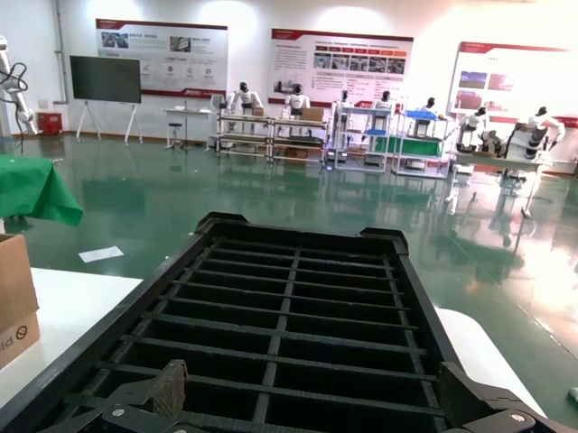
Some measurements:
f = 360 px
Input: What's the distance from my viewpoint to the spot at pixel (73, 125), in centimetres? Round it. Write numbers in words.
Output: Seven hundred ninety-four centimetres
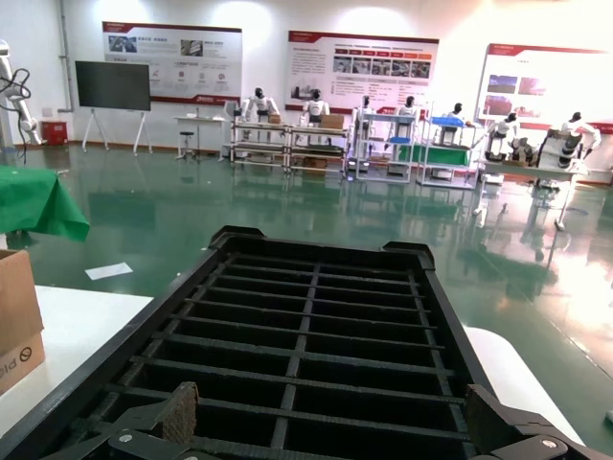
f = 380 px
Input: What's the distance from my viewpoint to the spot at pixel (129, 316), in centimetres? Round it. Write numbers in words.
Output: Sixty-five centimetres
